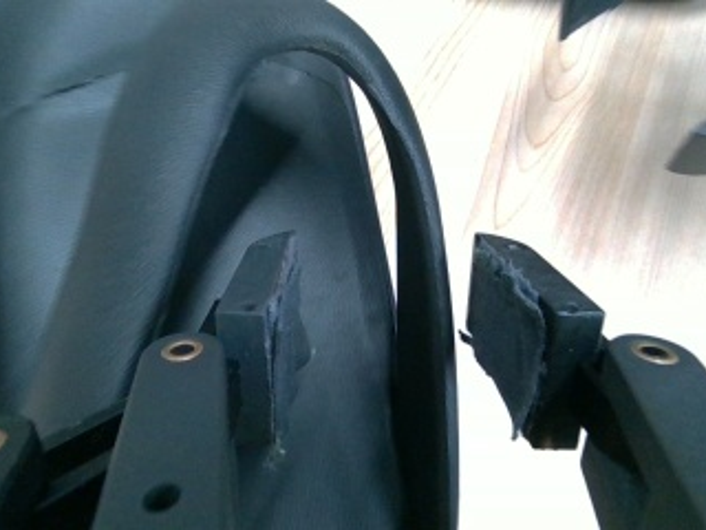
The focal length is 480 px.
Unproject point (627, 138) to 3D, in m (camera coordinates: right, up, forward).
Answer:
(0.130, 0.060, 0.230)

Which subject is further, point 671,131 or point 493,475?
point 671,131

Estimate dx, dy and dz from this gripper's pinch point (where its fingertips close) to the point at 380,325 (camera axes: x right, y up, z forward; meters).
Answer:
(0.001, -0.015, 0.025)

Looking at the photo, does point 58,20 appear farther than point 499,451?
No

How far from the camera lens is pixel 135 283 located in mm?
81

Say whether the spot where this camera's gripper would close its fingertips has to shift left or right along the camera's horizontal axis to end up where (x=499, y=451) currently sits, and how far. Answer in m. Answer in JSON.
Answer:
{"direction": "right", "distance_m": 0.043}

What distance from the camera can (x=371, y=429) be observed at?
0.127 meters

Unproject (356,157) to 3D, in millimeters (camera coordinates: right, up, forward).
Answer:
(1, 35, 156)

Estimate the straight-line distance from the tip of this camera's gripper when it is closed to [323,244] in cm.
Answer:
3.2

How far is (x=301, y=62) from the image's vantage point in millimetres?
154

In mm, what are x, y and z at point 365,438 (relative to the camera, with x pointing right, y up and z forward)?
(3, -45, 125)

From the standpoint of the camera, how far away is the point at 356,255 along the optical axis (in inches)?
5.66

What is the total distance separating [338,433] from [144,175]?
0.079 metres

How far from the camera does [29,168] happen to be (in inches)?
4.39

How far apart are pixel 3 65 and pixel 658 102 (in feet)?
0.909

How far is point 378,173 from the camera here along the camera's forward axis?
17.4 cm

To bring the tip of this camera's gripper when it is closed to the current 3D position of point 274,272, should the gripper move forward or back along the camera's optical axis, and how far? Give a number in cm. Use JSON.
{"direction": "back", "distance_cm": 3.3}

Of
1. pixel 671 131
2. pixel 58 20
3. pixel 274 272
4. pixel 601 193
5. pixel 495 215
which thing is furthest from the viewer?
pixel 671 131

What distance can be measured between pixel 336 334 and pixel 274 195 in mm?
43

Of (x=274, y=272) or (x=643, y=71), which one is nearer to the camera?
(x=274, y=272)

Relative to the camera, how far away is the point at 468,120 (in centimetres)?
19.6

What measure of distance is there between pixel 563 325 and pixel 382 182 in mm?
115

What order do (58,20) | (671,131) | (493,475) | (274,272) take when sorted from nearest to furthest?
(274,272), (58,20), (493,475), (671,131)

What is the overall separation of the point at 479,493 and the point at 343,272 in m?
0.085

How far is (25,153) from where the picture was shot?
4.41 inches

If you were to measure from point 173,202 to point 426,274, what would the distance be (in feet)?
0.168

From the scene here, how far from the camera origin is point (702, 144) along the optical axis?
4.02 inches
